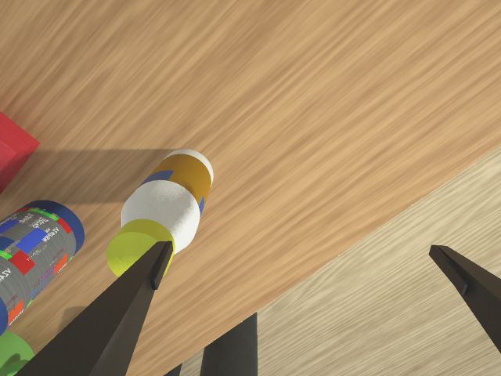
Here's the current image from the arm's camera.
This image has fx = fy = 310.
Q1. Find the offset of the spot at pixel x=488, y=24 from the fingertip point, expressed in the gripper frame.
A1. 14.3 centimetres to the right / 8.8 centimetres up / 14.3 centimetres forward

Q2. Do I correct left or right to get aligned with the bottle at x=162, y=209?
A2. Left

Q3. Along the approach vector, what's the offset from the TCP to the bottle at x=162, y=209?
A3. Approximately 3.9 centimetres

Q4. How far off are the gripper fingertips from the spot at pixel x=170, y=229?
A4. Approximately 7.1 centimetres

Q5. What depth does the camera see the spot at pixel x=101, y=280 at?
A5. Approximately 30.4 centimetres

Q6. Where does the spot at pixel x=101, y=280 sit laterally compared with the fingertips?
A6. 16.6 centimetres to the left

Q7. Please tell me how far I should go up or down in the end effector's frame to center on the spot at pixel x=101, y=280.
A7. 13.2 centimetres down

